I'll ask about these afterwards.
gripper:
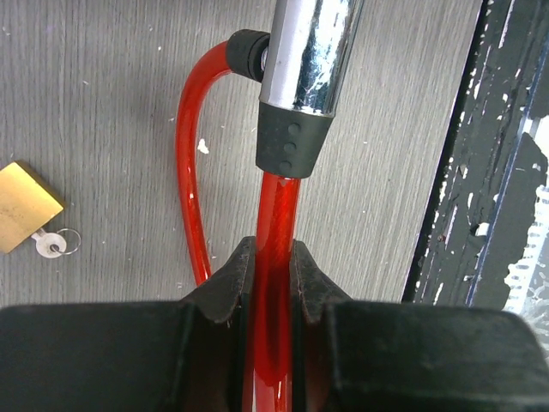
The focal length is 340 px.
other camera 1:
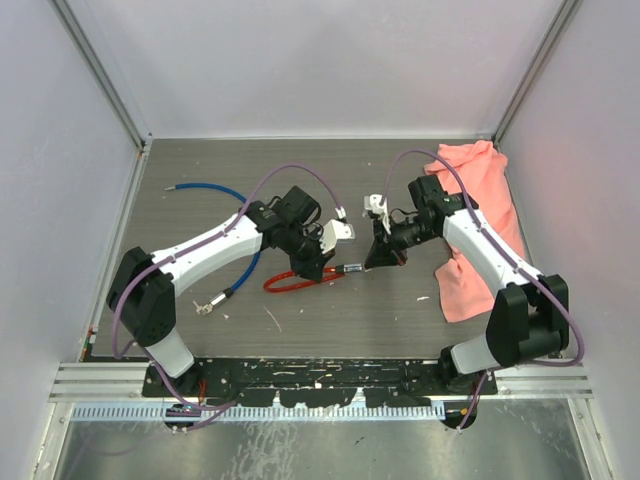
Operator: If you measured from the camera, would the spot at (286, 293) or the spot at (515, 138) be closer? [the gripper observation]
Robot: the spot at (286, 293)
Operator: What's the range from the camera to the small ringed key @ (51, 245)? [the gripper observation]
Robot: around 22.0 cm
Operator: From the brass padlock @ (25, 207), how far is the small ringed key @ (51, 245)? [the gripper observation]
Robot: around 3.0 cm
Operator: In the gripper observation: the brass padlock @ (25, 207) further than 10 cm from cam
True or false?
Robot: true
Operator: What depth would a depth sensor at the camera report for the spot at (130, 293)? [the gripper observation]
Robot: around 24.9 cm
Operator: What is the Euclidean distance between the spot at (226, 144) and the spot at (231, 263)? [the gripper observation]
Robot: around 14.4 cm
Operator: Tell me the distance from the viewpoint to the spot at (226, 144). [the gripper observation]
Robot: around 23.8 cm
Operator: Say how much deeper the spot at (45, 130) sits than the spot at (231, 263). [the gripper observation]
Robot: around 10.1 cm
